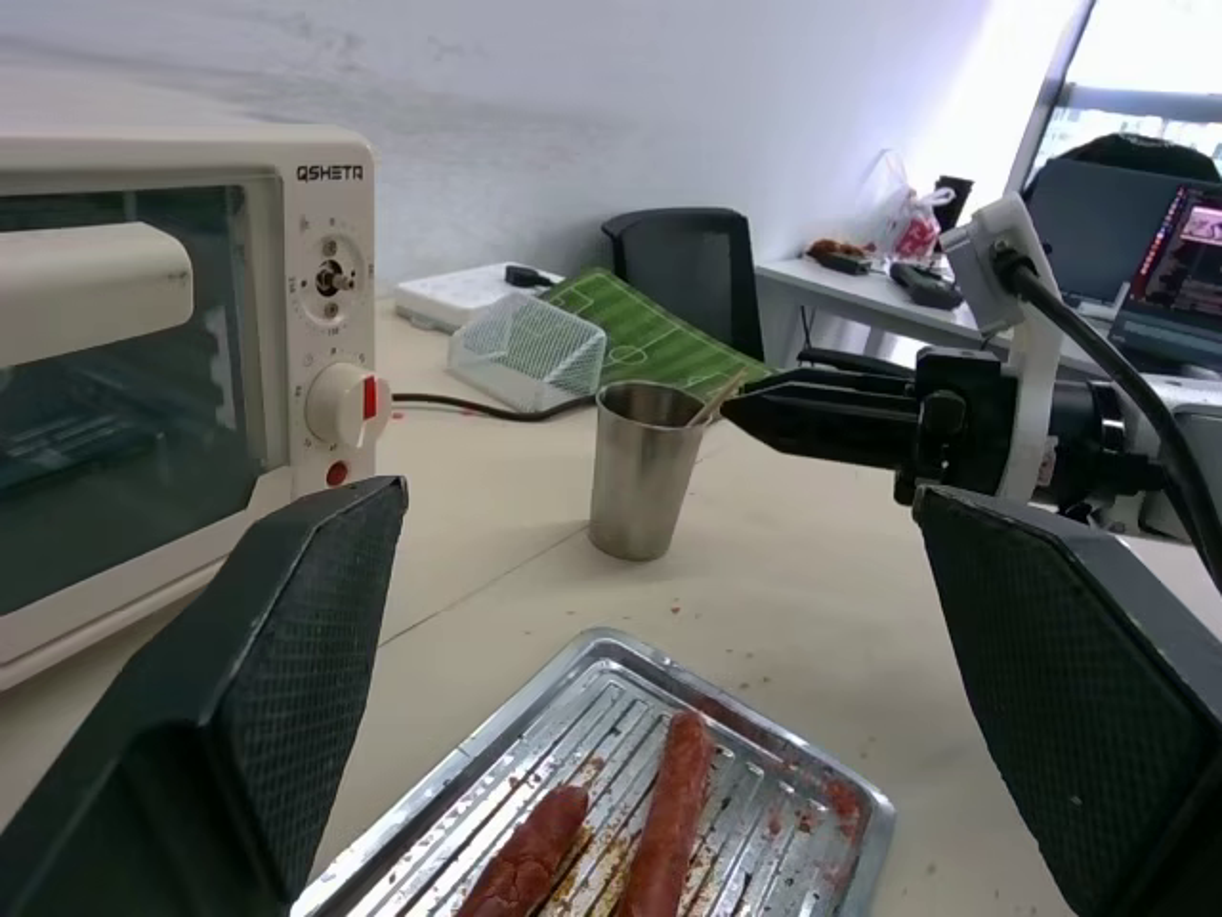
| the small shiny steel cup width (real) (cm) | 5 |
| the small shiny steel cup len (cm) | 10 |
